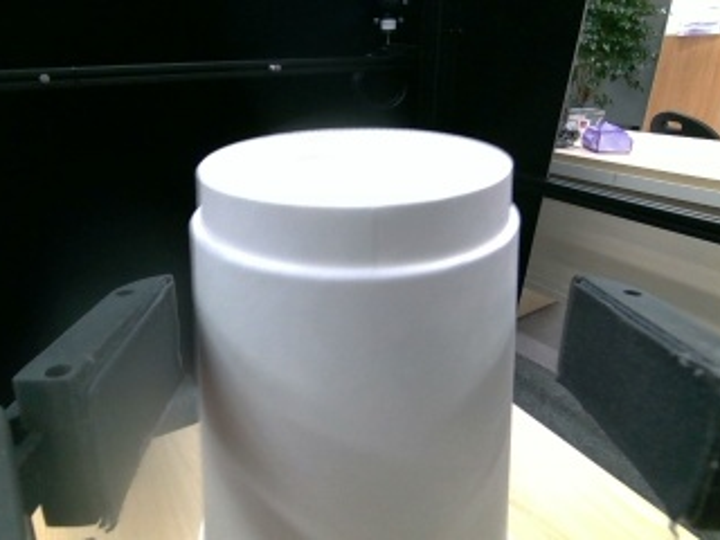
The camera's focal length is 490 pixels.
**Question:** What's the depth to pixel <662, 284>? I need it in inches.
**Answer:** About 55.7 inches.

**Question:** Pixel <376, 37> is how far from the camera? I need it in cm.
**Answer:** About 137.9 centimetres.

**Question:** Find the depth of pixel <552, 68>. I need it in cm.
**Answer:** About 122.3 centimetres.

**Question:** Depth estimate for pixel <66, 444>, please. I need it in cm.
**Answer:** About 6.3 centimetres.

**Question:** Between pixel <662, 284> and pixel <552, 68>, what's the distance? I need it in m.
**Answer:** About 0.677 metres.

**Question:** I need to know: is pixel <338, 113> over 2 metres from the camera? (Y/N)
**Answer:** N.

